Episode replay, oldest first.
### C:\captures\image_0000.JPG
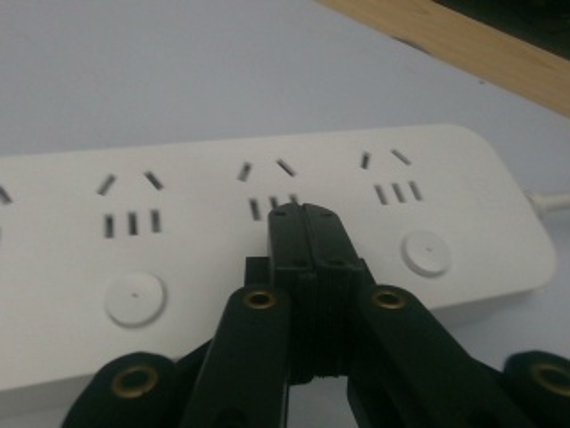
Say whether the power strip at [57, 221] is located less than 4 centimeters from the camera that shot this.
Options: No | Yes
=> No
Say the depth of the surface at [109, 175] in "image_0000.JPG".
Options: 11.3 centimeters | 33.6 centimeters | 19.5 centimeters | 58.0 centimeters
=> 11.3 centimeters
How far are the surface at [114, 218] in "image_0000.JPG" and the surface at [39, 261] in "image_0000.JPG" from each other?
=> 2.2 centimeters
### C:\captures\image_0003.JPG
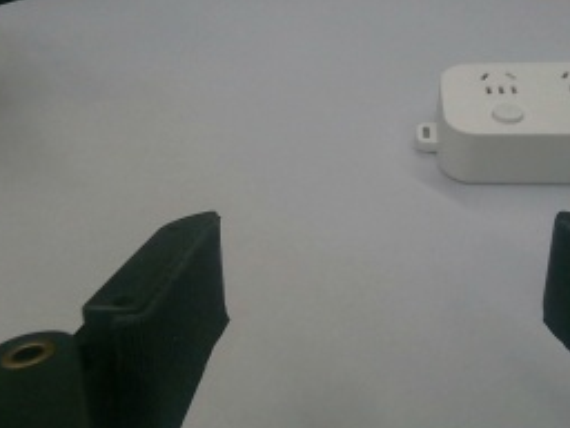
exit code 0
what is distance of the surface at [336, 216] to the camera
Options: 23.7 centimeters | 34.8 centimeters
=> 23.7 centimeters
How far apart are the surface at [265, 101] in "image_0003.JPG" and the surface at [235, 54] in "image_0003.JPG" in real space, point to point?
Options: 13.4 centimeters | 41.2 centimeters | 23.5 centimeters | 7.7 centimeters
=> 7.7 centimeters
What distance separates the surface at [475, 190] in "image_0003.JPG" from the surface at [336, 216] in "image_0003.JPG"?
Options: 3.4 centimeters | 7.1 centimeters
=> 7.1 centimeters
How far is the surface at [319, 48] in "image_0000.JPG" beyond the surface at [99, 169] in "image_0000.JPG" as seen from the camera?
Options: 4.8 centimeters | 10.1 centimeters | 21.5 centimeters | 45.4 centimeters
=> 10.1 centimeters
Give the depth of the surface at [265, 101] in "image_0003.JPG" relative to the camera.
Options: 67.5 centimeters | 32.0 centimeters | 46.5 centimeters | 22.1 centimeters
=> 32.0 centimeters
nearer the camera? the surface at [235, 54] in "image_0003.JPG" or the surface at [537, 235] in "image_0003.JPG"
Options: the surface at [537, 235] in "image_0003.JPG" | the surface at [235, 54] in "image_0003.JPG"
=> the surface at [537, 235] in "image_0003.JPG"
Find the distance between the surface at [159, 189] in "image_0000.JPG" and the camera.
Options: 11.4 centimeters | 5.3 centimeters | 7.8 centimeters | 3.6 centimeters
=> 11.4 centimeters
